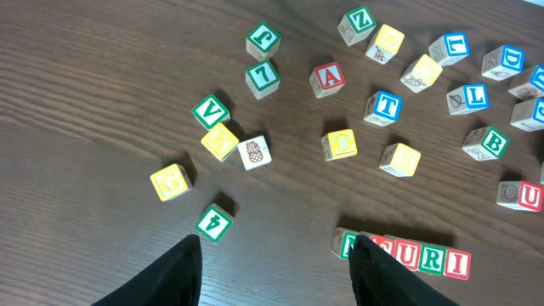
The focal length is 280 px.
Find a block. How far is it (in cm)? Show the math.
Pixel: (171, 181)
Endpoints: (155, 190), (186, 174)
Apparent size = √((186 − 155)² + (190 − 174)²) = 35 px
Real size ≈ 3.5 cm
Distance = focal length × real size ÷ apparent size = 280 × 3.5 ÷ 35 = 28.0 cm
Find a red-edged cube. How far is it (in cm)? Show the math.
Pixel: (327, 81)
Endpoints: (321, 65), (332, 94)
Apparent size = √((332 − 321)² + (94 − 65)²) = 31 px
Real size ≈ 3.5 cm
Distance = focal length × real size ÷ apparent size = 280 × 3.5 ÷ 31 = 31.6 cm
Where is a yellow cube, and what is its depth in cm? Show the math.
Pixel: (219, 141)
Endpoints: (209, 131), (231, 152)
Apparent size = √((231 − 209)² + (152 − 131)²) = 30 px
Real size ≈ 3.3 cm
Distance = focal length × real size ÷ apparent size = 280 × 3.3 ÷ 30 = 30.8 cm
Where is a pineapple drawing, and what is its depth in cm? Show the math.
Pixel: (252, 147)
Endpoints: (249, 141), (258, 161)
Apparent size = √((258 − 249)² + (161 − 141)²) = 22 px
Real size ≈ 2.4 cm
Distance = focal length × real size ÷ apparent size = 280 × 2.4 ÷ 22 = 30.5 cm
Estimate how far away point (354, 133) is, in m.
0.346
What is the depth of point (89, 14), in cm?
33.1
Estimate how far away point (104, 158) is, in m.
0.312
